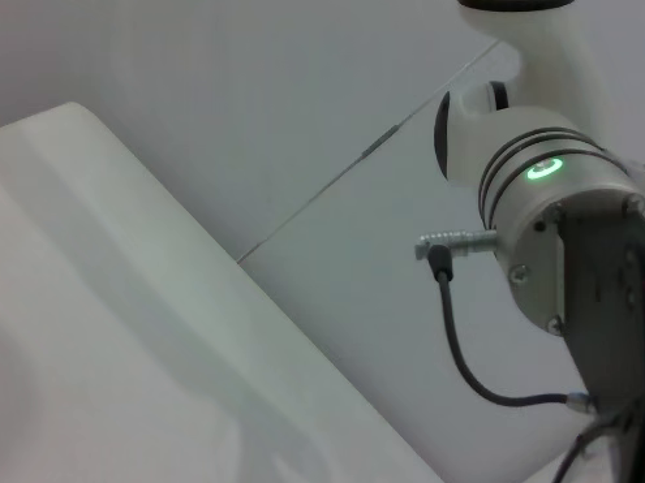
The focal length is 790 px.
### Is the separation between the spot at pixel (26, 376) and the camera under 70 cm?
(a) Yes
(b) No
a

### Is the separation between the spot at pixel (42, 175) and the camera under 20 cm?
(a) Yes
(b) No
b

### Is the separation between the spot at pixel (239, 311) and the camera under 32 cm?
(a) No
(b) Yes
a

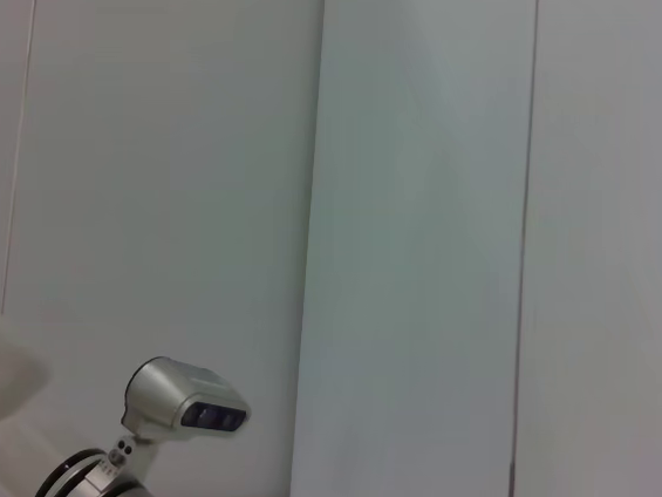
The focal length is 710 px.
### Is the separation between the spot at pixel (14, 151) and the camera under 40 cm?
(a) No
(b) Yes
a

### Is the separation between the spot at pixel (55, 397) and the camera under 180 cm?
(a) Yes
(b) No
a

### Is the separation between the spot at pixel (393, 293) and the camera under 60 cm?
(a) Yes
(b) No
b

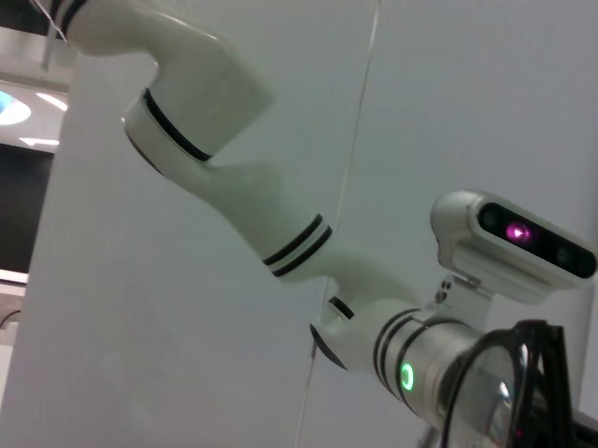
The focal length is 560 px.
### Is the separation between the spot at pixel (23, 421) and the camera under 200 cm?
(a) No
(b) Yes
b

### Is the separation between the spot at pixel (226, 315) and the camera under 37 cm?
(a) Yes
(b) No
b

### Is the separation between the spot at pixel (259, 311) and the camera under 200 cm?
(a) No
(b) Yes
b

